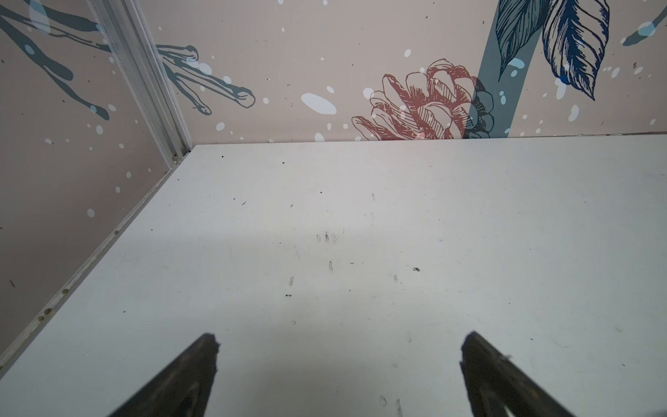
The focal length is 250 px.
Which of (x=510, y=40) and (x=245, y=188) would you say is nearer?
(x=245, y=188)

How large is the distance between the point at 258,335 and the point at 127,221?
309mm

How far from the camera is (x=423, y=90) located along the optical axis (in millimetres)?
433

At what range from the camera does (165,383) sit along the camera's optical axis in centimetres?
7.1

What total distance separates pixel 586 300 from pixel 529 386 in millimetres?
225

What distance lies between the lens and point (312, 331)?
20.2 cm

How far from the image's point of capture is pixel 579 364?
0.179 m

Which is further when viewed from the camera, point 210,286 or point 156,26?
point 156,26

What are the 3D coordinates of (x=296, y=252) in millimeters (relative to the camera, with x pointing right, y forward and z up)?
(-39, 260, -43)

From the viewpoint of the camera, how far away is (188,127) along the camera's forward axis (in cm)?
46.6

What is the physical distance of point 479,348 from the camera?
83 millimetres

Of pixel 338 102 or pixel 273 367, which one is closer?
pixel 273 367

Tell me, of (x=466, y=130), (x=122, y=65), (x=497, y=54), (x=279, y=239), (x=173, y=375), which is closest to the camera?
(x=173, y=375)

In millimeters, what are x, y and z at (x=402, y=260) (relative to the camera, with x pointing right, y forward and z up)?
(70, 249, -49)

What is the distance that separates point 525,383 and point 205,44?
19.69 inches

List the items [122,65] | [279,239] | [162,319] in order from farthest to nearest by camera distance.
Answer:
[122,65] > [279,239] > [162,319]

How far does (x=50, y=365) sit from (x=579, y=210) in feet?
1.751

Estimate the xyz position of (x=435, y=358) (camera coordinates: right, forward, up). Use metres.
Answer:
(0.076, 0.185, -0.104)

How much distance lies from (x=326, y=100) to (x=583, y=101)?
0.476 m

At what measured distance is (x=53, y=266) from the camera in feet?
0.938

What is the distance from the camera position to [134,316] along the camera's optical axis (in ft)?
0.706

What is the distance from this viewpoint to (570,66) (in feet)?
1.350

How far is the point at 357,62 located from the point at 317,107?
98 mm
